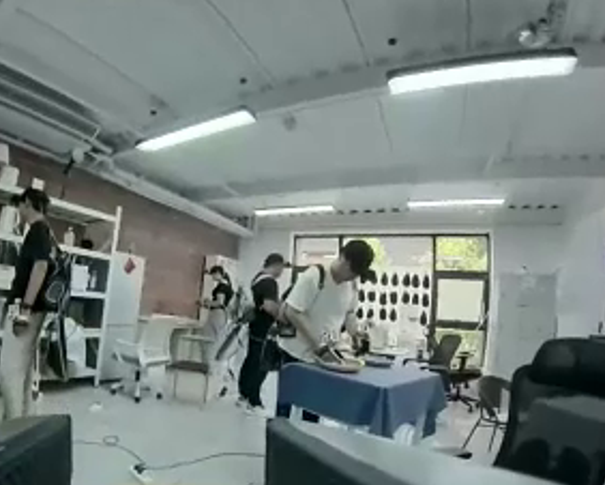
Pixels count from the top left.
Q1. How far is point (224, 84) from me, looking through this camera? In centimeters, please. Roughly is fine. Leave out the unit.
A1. 269

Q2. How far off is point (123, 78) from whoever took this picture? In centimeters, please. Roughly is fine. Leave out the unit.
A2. 241

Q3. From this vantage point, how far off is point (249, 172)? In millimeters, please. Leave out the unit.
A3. 4675

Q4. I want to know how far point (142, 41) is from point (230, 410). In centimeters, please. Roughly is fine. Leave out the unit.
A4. 351

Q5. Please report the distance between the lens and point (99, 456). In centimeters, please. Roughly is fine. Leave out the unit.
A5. 159

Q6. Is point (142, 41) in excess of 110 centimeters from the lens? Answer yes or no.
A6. yes

